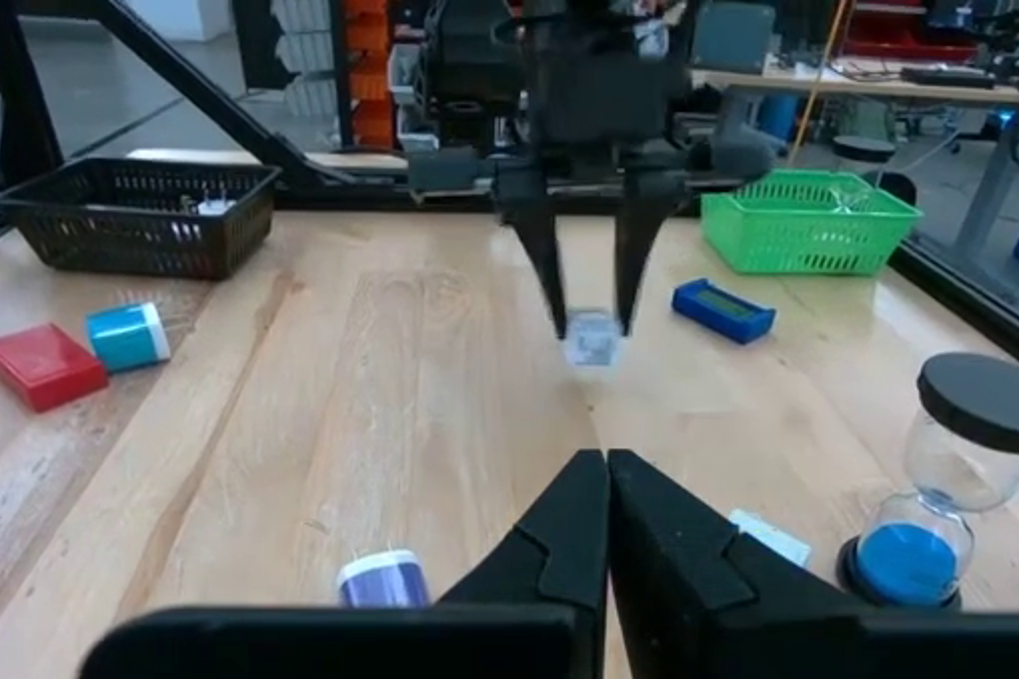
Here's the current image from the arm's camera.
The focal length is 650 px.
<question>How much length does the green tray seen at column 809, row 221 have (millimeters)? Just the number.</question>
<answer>165</answer>
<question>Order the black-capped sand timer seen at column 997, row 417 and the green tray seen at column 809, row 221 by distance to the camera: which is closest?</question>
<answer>black-capped sand timer</answer>
